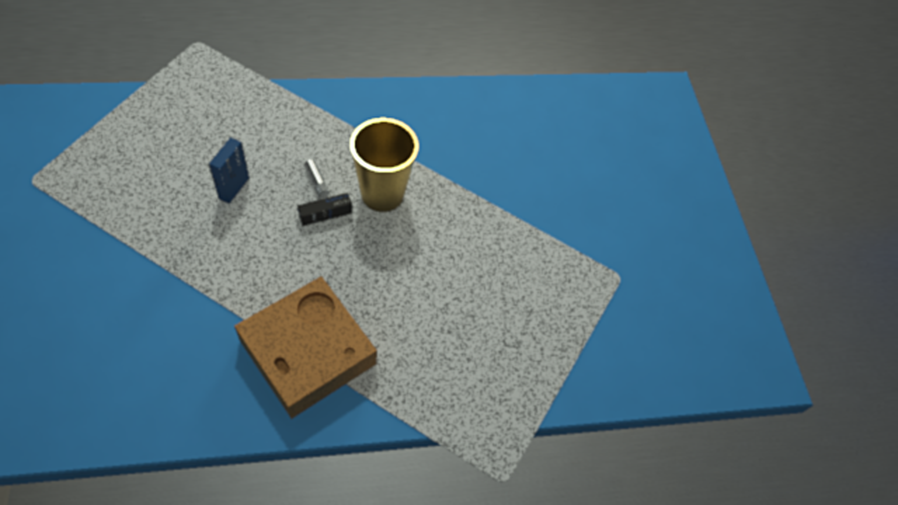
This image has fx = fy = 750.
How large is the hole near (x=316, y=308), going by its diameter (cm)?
About 3.9 cm
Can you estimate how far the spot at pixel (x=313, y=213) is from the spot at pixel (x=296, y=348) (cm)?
About 17.7 cm
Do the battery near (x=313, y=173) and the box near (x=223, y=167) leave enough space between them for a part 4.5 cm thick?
Yes
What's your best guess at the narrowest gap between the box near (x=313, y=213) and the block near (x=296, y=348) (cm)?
About 9.0 cm
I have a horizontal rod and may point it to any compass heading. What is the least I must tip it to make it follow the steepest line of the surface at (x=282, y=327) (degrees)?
About 0°
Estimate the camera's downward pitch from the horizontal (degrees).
About 59°
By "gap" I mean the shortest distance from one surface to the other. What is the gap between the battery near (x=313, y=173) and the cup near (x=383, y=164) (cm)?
About 3.6 cm
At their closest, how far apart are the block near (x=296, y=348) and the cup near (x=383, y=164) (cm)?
About 11.8 cm
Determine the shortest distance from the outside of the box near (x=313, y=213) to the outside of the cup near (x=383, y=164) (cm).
About 1.4 cm
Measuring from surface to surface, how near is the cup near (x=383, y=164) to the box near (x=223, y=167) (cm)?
About 12.6 cm
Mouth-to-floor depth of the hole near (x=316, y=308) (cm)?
About 1.0 cm
